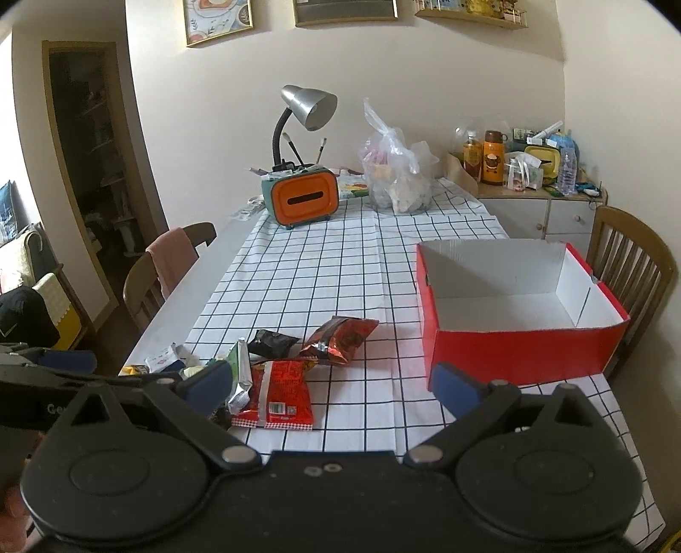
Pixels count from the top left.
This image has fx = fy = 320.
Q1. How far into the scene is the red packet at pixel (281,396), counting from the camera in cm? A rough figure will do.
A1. 37 cm

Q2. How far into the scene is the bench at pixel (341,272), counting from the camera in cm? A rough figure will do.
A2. 64 cm

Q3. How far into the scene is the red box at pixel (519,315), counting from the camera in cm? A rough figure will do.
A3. 47 cm

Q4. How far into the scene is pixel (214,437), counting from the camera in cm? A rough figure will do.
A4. 6 cm

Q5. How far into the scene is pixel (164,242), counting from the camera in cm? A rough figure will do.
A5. 85 cm

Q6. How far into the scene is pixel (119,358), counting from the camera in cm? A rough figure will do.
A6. 160 cm

